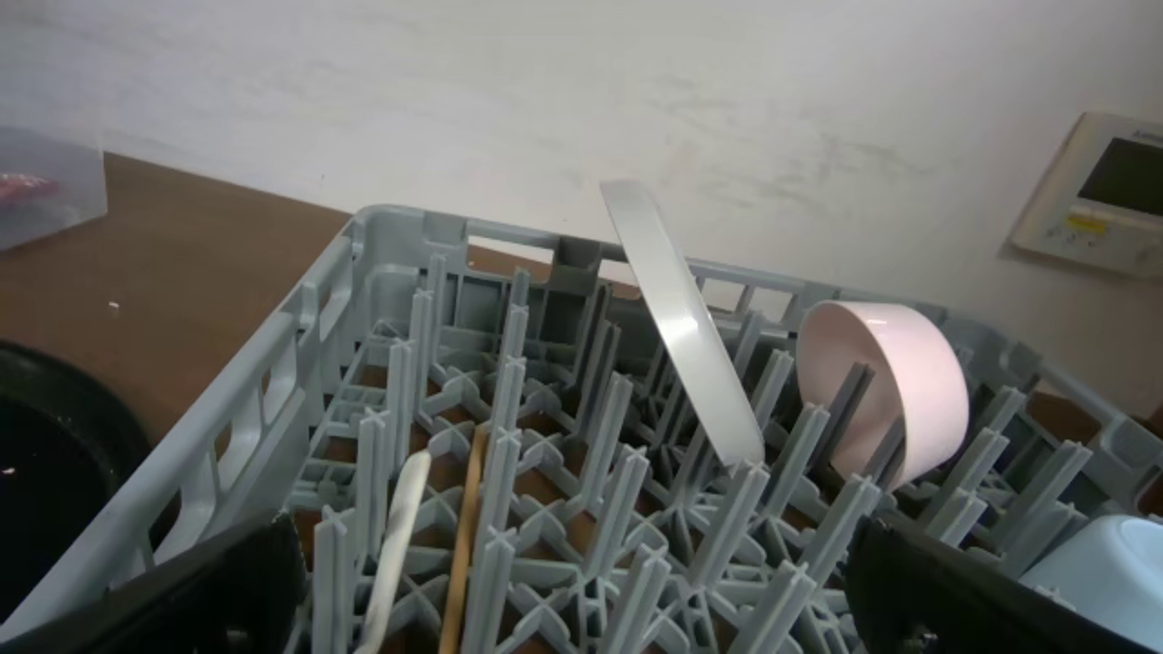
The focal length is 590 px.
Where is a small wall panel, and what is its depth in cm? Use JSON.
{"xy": [1091, 182], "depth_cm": 54.9}
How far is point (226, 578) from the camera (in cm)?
7.4
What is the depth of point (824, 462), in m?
0.397
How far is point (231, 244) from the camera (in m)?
0.531
